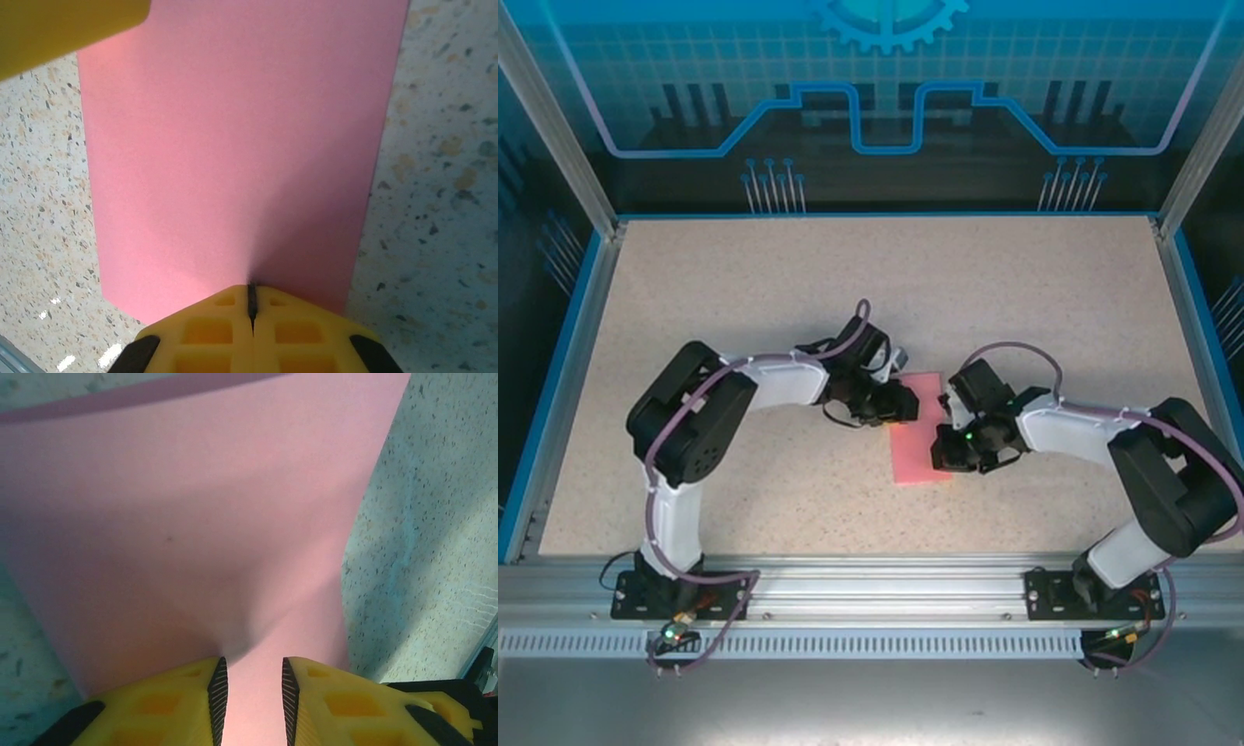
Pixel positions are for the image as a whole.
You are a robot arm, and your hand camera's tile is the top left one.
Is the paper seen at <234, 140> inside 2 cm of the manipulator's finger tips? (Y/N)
N.
